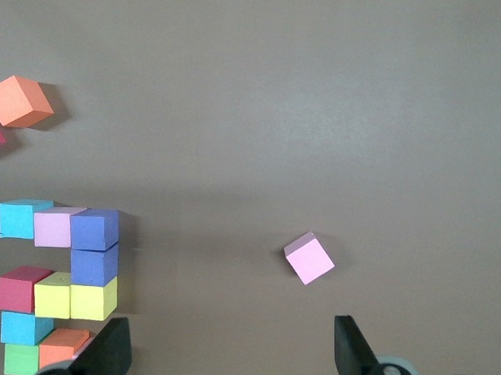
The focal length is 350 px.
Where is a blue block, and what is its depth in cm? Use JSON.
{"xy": [25, 329], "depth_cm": 60.8}
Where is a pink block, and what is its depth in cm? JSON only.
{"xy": [306, 256], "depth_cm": 57.8}
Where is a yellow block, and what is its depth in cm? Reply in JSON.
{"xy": [93, 302], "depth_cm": 59.9}
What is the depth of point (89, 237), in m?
0.583
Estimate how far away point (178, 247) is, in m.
0.646
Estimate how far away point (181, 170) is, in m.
0.628
